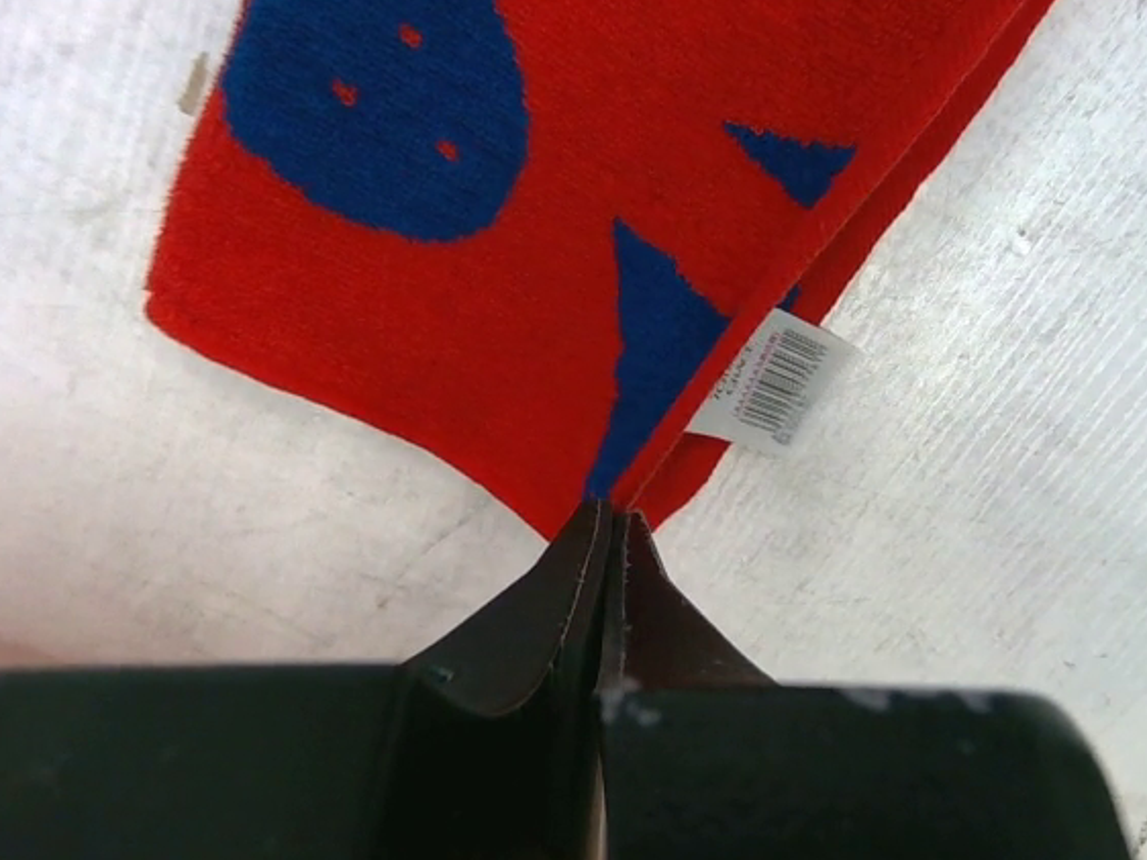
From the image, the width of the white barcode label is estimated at 31 millimeters.
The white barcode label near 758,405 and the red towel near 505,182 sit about 71 millimeters from each other.
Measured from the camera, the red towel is 157 millimeters away.
